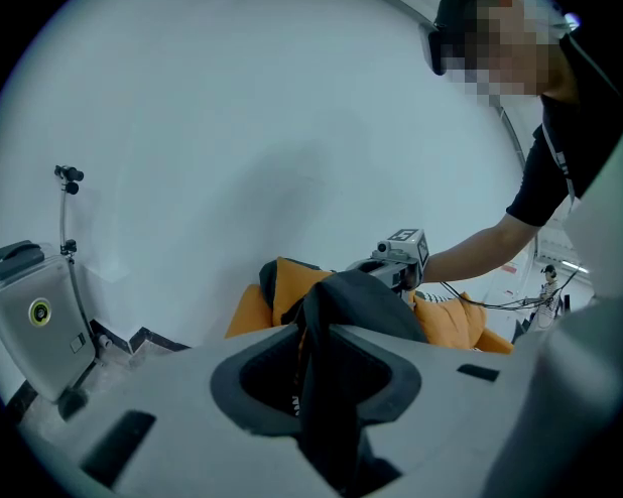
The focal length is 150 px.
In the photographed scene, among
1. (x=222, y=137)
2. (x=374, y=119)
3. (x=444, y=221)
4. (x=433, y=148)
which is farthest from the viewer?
(x=444, y=221)

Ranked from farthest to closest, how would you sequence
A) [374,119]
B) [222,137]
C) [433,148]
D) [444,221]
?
[444,221], [433,148], [374,119], [222,137]

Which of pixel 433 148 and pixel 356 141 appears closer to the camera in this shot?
pixel 356 141

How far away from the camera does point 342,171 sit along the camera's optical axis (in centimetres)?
50.9

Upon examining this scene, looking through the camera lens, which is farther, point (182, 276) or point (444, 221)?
point (444, 221)

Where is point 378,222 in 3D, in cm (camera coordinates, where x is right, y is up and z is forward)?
(27.2, 10.9, 58.4)

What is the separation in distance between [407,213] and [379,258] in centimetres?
45.1

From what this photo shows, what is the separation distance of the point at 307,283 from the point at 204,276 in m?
0.383

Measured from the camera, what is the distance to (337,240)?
56.1cm

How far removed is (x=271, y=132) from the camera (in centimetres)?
43.1

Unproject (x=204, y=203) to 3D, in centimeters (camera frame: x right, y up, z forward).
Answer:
(-35.6, 15.4, 43.5)

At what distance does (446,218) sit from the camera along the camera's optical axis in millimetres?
679

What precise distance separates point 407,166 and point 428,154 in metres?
0.188

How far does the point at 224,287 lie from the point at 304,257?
0.316m

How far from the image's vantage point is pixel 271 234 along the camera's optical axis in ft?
1.651

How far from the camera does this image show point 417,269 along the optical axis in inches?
10.14

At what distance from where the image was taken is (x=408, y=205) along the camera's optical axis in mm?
601

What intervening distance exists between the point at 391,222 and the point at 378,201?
0.112m

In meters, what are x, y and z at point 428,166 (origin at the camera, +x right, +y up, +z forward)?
(0.576, 0.408, 0.587)

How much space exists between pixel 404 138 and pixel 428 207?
1.135 feet

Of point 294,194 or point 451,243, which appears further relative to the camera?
point 451,243

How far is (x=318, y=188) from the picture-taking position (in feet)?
1.652

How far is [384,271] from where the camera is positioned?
0.243 m
